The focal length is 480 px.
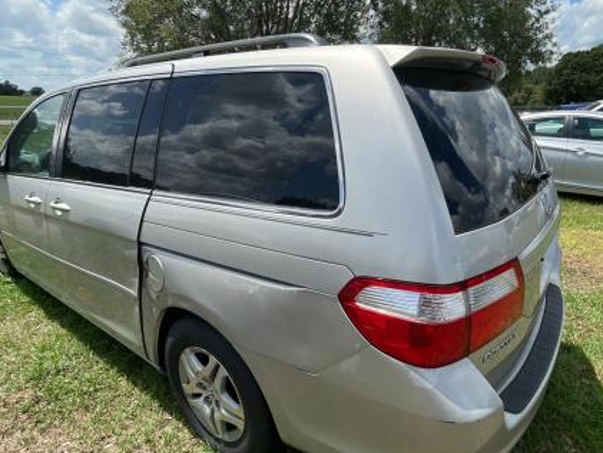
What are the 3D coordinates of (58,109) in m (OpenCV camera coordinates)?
(-1.65, -0.79, 3.31)

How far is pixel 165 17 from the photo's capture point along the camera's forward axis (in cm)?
1714

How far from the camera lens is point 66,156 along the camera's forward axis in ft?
9.98

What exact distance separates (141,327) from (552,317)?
82.7 inches

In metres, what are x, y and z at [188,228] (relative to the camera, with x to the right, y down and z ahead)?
(-0.48, 0.01, 2.07)

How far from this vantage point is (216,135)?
6.96 ft

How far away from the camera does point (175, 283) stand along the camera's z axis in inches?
83.0

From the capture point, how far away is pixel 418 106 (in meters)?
1.74

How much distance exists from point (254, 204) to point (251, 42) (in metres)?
1.09

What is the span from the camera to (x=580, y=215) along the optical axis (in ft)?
21.6

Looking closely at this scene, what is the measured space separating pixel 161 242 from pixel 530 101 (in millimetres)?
68596

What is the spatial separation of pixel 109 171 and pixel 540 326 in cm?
237

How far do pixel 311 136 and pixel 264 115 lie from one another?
11.0 inches

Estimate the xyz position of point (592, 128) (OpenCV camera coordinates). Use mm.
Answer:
(4577, -1541, 7375)

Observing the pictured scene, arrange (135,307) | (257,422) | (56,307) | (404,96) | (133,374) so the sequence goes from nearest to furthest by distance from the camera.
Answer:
(404,96), (257,422), (135,307), (133,374), (56,307)

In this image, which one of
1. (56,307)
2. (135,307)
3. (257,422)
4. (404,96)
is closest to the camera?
(404,96)

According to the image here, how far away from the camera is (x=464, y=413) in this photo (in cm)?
148

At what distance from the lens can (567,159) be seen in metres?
7.49

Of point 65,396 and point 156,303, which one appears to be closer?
point 156,303

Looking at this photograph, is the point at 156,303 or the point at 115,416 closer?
the point at 156,303

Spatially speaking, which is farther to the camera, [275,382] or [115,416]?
[115,416]

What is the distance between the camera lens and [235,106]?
2.09m

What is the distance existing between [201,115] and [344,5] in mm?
18535
